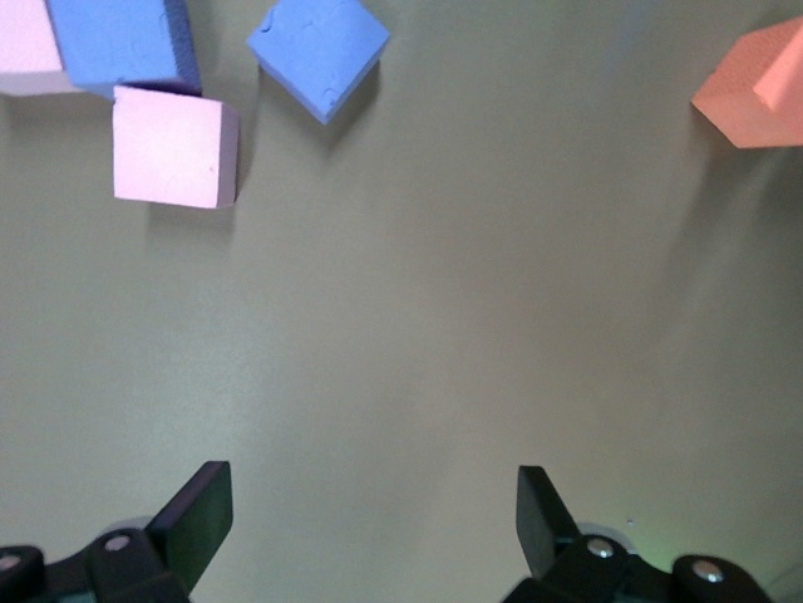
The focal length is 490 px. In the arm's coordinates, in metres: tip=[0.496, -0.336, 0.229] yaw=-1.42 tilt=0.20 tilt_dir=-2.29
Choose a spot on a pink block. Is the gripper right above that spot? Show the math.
Pink block: at (173, 138)
Where the gripper would land: (354, 315)
Offset right in the picture ≈ -0.105 m
Offset up in the picture ≈ 0.130 m
Picture right, in the arm's axes = (cos(yaw), sin(yaw)) = (cos(-1.42), sin(-1.42)) = (0.150, -0.989)
Picture up, in the arm's axes = (-sin(yaw), cos(yaw)) = (0.989, 0.150)
Move = offset right · picture right + offset up · picture up = -0.105 · (0.150, -0.989) + 0.130 · (0.989, 0.150) = (0.113, 0.123) m
Goal = tip + move = (0.496, -0.336) + (0.113, 0.123) = (0.609, -0.213) m
Distance to move = √(0.113² + 0.123²) = 0.167 m
Lined up (within 0.02 m)? 0.167 ≥ 0.02, so no
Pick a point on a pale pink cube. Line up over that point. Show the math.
Pale pink cube: at (31, 69)
Where the gripper would land: (354, 315)
Offset right in the picture ≈ -0.176 m
Offset up in the picture ≈ 0.167 m
Picture right, in the arm's axes = (cos(yaw), sin(yaw)) = (cos(-1.42), sin(-1.42)) = (0.150, -0.989)
Picture up, in the arm's axes = (-sin(yaw), cos(yaw)) = (0.989, 0.150)
Move = offset right · picture right + offset up · picture up = -0.176 · (0.150, -0.989) + 0.167 · (0.989, 0.150) = (0.139, 0.199) m
Goal = tip + move = (0.496, -0.336) + (0.139, 0.199) = (0.635, -0.137) m
Distance to move = √(0.139² + 0.199²) = 0.243 m
Already lined up (within 0.02 m)? 0.243 ≥ 0.02, so no
